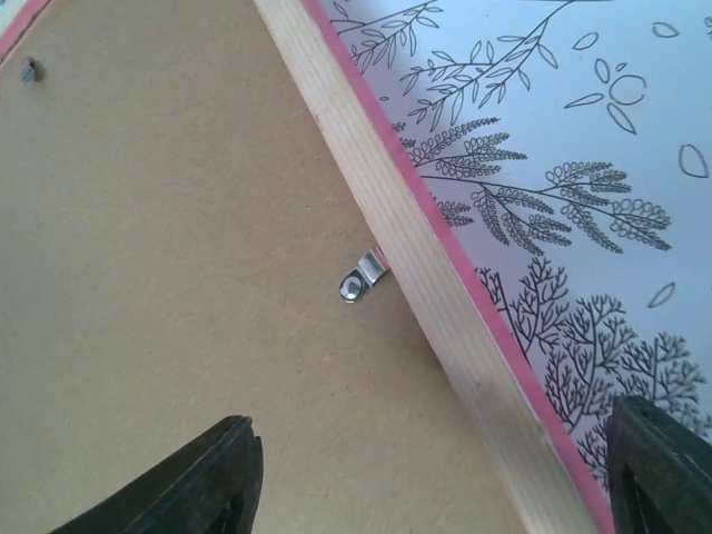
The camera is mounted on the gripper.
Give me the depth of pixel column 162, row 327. Approx. 184 mm
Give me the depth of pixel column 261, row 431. Approx. 149 mm
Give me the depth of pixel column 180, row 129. Approx. 192 mm
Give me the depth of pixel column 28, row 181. Approx. 244 mm
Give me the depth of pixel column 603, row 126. Approx. 114 mm
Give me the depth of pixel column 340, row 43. Approx. 155 mm
